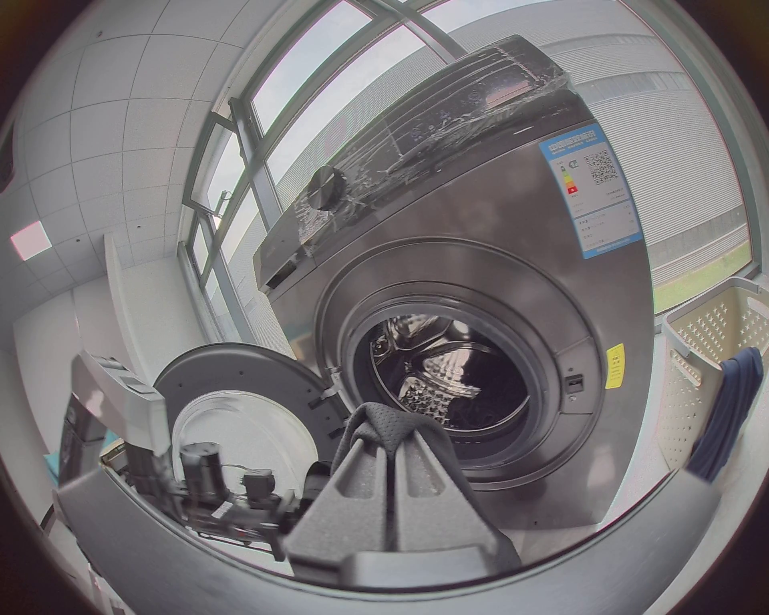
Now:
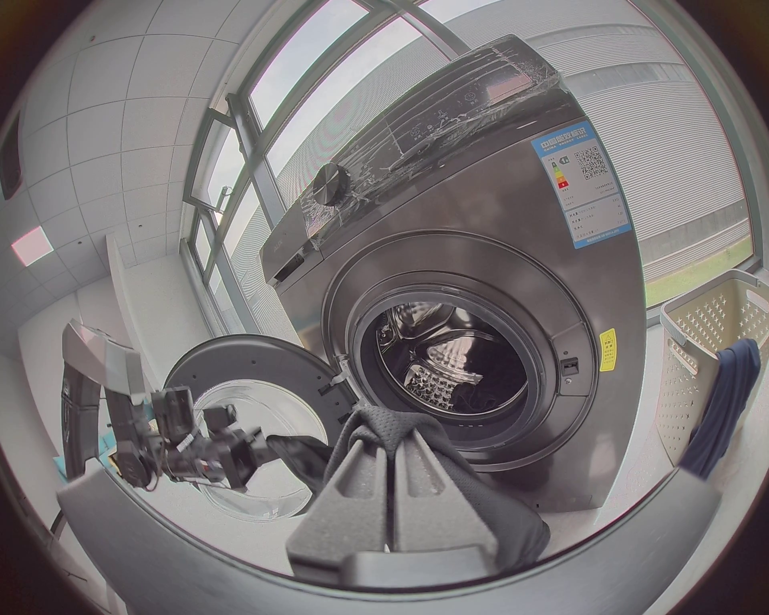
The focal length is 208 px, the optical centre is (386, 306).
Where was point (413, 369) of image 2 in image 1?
[409, 381]
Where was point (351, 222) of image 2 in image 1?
[346, 228]
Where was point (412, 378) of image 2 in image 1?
[407, 391]
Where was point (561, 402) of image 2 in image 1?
[564, 421]
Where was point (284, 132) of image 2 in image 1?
[285, 138]
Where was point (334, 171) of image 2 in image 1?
[329, 174]
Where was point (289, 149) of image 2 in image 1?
[290, 156]
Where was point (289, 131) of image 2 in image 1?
[290, 138]
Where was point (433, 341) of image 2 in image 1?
[430, 353]
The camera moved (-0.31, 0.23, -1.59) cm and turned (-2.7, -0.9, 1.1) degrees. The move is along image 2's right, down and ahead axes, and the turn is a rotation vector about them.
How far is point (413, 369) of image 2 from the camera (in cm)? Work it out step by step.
In image 1: (409, 381)
Lens distortion: small
With the camera's turn undone = (409, 381) rotated by (2.7, 0.9, -1.1) degrees = (413, 370)
Shift in y = 370 − 369 = 1 px, too small to triangulate
Depth by eye ≈ 67.2 cm
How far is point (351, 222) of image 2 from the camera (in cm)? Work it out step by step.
In image 1: (346, 228)
Lens distortion: small
With the camera's turn undone = (346, 228) rotated by (2.7, 0.9, -1.1) degrees = (347, 218)
Shift in x = 347 − 351 = -4 px, too small to triangulate
Depth by eye ≈ 26.5 cm
